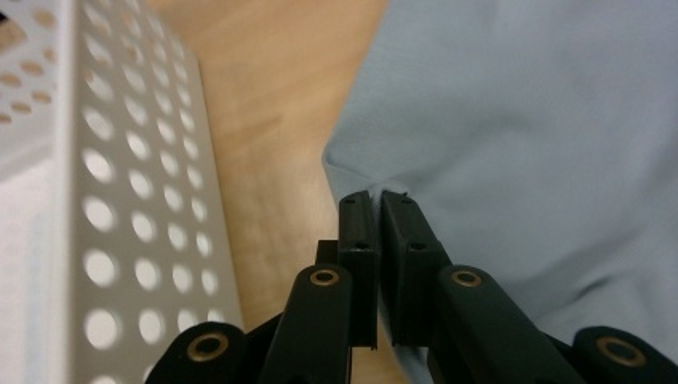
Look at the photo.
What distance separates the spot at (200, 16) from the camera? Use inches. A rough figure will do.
8 inches
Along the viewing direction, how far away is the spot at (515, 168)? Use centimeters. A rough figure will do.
10 centimeters
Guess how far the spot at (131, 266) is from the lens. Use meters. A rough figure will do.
0.08 meters
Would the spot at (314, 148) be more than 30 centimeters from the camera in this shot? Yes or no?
No
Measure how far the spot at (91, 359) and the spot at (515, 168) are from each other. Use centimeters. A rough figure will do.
11 centimeters
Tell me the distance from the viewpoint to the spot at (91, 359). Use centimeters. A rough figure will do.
6 centimeters
